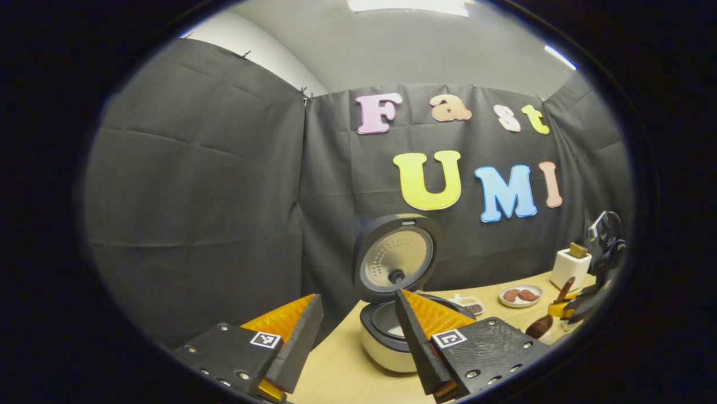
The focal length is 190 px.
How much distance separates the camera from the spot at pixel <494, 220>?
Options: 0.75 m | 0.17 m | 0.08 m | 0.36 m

0.75 m

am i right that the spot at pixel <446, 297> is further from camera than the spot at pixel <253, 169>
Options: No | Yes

No

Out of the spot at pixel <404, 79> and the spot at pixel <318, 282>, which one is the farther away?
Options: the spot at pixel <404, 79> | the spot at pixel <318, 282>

the spot at pixel <404, 79>

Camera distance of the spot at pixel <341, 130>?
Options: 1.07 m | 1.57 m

1.07 m

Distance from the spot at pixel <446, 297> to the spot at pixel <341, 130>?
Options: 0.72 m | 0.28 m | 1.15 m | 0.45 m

1.15 m

